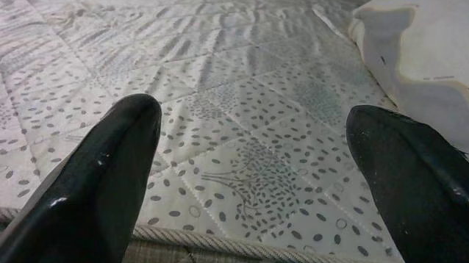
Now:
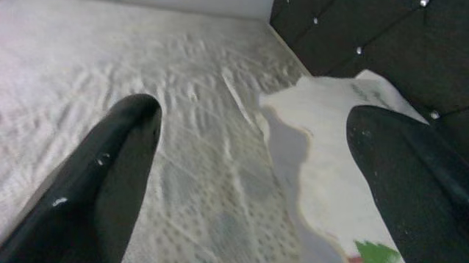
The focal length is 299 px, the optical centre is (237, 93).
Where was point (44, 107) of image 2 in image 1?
[147, 8]
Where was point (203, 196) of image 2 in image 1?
[289, 70]
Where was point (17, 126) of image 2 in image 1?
[124, 14]
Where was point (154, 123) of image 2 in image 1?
on the gripper
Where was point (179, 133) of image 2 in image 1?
[267, 33]
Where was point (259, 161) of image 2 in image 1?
[352, 60]
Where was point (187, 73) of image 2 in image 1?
[276, 3]
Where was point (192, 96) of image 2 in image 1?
[281, 15]
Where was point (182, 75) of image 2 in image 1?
[271, 4]
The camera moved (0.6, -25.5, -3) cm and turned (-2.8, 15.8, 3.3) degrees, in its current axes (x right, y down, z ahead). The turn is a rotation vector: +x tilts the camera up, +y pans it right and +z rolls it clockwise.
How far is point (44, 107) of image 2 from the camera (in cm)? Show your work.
Match in image 1: (147, 8)
Lens distortion: small
Corrected for the turn = (147, 8) rotated by (2.8, -15.8, -3.3) degrees = (37, -12)
Shift in y = -12 - 107 = -119 px
Pixels from centre = -12 - 93 = -105 px
Depth = (focal length * move down - pixels from centre * move ahead) / shift = (299 * (-25.5) - (-105) * (-3)) / (-119) = (-7624.5 - 315) / (-119) = -7939.5 / (-119) = 66.7 cm
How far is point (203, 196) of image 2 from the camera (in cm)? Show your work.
Match in image 1: (289, 70)
Lens distortion: small
Corrected for the turn = (289, 70) rotated by (2.8, -15.8, -3.3) degrees = (204, 55)
Shift in y = 55 - 196 = -141 px
Pixels from centre = 55 - 93 = -38 px
Depth = (focal length * move down - pixels from centre * move ahead) / shift = (299 * (-25.5) - (-38) * (-3)) / (-141) = (-7624.5 - 114) / (-141) = -7738.5 / (-141) = 54.9 cm
